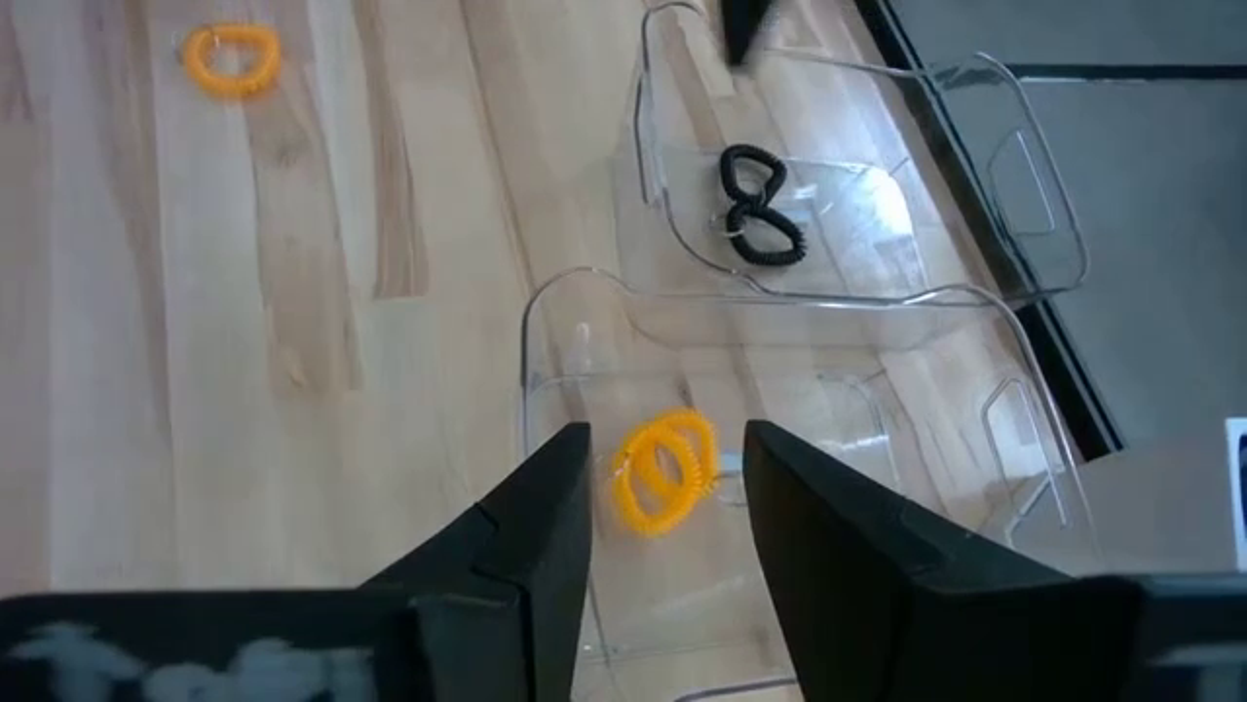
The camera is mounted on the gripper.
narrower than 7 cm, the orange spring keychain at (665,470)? Yes
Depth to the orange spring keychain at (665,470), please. 34.1 cm
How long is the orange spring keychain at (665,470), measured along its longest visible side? 7.1 cm
